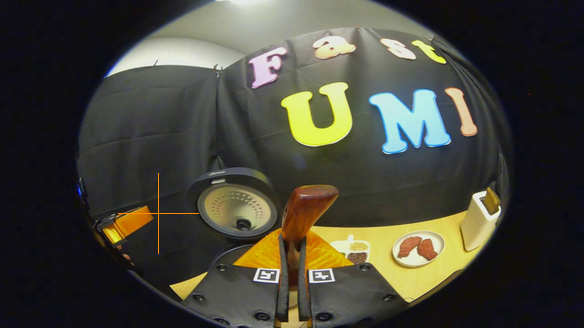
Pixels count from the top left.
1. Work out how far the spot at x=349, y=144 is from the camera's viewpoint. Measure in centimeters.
60.5 centimetres
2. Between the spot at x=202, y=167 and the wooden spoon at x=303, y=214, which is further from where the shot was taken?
the spot at x=202, y=167
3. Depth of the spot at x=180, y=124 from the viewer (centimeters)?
67.5 centimetres
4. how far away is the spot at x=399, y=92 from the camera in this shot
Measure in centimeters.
45.2 centimetres
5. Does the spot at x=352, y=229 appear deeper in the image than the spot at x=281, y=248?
yep
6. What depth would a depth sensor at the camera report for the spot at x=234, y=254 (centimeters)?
29.7 centimetres
